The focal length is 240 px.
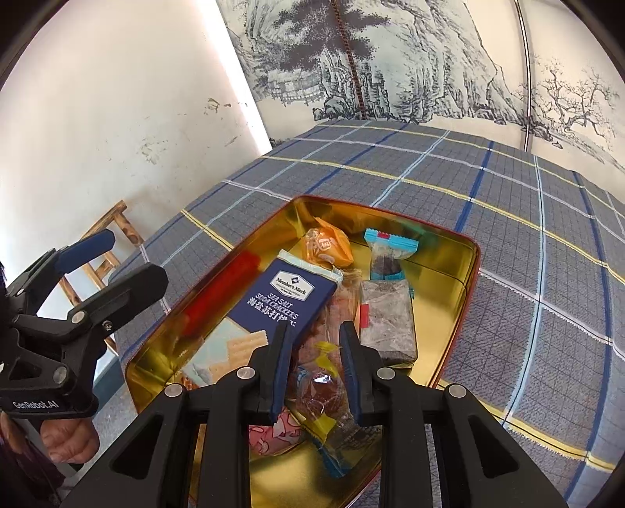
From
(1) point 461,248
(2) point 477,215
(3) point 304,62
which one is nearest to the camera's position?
(1) point 461,248

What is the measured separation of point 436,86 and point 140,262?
0.772 meters

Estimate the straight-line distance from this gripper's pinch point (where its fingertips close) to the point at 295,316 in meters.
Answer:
0.021

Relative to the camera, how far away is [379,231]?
19.7 cm

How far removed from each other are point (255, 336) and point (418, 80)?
2.261 ft

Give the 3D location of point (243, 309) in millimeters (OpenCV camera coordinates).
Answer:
(-47, 30, 154)

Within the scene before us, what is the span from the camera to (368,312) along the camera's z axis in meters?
0.152

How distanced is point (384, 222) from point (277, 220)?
9.7 centimetres

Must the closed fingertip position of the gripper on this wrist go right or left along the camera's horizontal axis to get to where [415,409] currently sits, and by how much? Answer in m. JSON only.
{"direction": "right", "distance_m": 0.029}

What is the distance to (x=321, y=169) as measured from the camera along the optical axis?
379mm

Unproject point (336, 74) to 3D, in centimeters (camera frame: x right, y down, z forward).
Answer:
(7.1, -58.1, 56.6)

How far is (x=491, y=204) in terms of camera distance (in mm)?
229

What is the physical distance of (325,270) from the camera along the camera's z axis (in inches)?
6.62

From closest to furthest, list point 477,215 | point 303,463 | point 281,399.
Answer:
point 281,399
point 303,463
point 477,215

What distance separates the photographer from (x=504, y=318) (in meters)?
0.143

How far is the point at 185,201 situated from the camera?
88.3cm

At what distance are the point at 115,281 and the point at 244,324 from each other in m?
0.087

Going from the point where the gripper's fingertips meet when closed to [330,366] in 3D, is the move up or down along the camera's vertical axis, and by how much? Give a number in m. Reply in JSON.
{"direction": "down", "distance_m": 0.020}

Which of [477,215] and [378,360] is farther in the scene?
[477,215]

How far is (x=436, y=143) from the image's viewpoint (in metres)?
0.371

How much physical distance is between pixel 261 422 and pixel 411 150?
0.438 m

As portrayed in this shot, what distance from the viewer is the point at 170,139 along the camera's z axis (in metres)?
0.724

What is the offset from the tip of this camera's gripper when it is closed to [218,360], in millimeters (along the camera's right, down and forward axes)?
(-60, 23, 3)

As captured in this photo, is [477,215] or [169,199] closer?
[477,215]

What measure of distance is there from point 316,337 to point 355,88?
28.68 inches

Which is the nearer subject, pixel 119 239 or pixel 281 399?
pixel 281 399

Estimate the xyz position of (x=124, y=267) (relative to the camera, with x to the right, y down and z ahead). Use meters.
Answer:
(-0.349, 0.005, 0.342)
